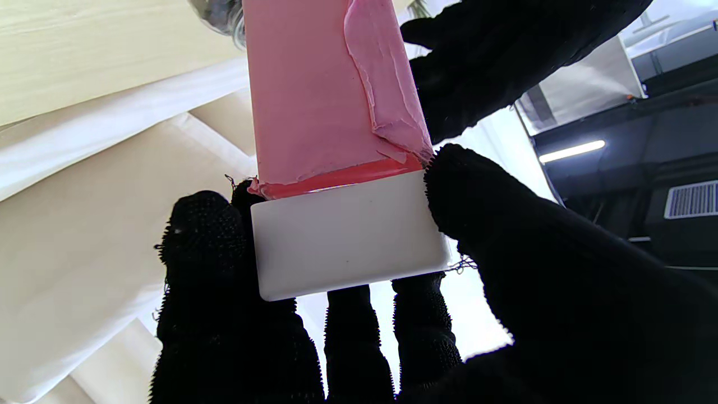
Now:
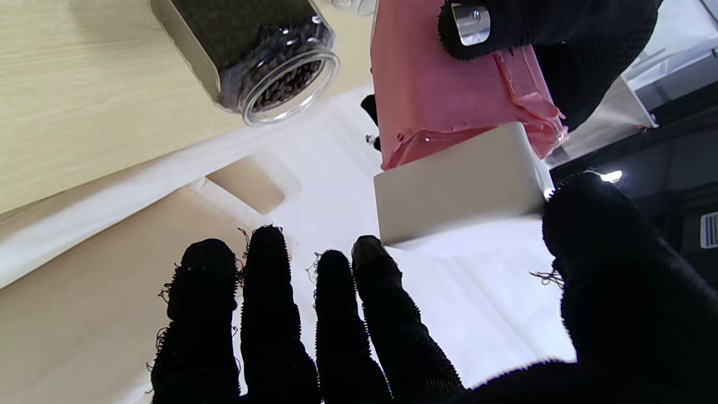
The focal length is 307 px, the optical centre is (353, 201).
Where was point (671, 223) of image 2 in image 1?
[640, 194]
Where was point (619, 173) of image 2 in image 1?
[601, 142]
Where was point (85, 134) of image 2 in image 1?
[54, 52]
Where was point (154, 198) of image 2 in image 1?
[133, 131]
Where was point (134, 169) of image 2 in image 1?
[110, 97]
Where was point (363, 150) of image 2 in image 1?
hidden
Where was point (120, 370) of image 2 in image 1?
[106, 299]
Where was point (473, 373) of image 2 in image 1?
hidden
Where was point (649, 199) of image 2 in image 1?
[625, 170]
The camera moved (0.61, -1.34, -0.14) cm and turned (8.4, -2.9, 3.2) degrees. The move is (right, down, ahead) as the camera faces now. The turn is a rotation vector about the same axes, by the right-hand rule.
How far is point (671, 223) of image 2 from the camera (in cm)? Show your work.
Match in image 1: (640, 194)
Lens distortion: small
With the camera's turn undone = (640, 194) rotated by (-8.4, 2.9, -3.2) degrees = (672, 223)
Parallax in x = 672 − 671 = 1 px, too small to triangulate
Depth by eye ≈ 289.2 cm
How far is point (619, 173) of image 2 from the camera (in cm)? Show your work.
Match in image 1: (601, 142)
Lens distortion: small
With the camera's turn undone = (601, 142) rotated by (-8.4, 2.9, -3.2) degrees = (620, 172)
Parallax in x = 620 − 619 = 1 px, too small to triangulate
Depth by eye ≈ 362.6 cm
